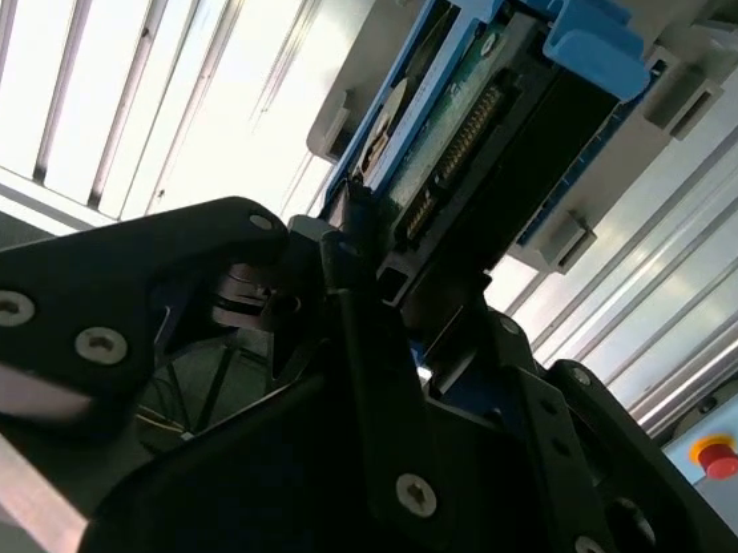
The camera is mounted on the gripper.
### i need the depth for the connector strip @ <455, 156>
around 0.118 m

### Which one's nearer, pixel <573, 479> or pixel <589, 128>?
pixel <573, 479>

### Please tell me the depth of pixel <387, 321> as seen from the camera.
around 0.096 m

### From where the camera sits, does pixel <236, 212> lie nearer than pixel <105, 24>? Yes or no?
yes

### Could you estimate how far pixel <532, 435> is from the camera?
around 0.087 m

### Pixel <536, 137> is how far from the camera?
around 0.109 m

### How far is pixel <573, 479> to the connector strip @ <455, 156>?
around 0.070 m

